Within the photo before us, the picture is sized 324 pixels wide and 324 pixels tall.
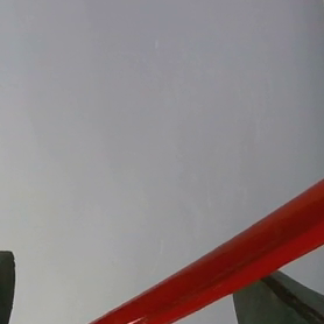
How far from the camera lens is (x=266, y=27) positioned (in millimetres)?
822

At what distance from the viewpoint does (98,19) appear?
2.773 ft

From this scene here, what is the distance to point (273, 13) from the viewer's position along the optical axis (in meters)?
0.82

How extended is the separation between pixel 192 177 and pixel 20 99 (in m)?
0.36

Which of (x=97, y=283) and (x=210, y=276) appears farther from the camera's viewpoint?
(x=97, y=283)

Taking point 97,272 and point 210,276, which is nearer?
point 210,276

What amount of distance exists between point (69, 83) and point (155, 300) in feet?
2.55

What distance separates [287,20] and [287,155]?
9.04 inches

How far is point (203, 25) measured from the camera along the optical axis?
2.728 ft

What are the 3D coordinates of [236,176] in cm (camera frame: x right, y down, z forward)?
(13.2, 2.8, 83.6)

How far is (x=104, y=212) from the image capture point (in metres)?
0.86

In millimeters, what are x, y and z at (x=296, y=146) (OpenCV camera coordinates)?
(234, -26, 825)

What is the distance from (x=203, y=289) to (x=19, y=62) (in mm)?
827

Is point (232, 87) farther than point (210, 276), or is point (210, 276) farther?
point (232, 87)

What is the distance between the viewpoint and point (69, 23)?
2.788 ft

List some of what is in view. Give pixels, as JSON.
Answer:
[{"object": "red cable", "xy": [273, 229]}]

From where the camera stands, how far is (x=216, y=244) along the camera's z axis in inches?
33.23

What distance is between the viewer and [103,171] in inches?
33.73
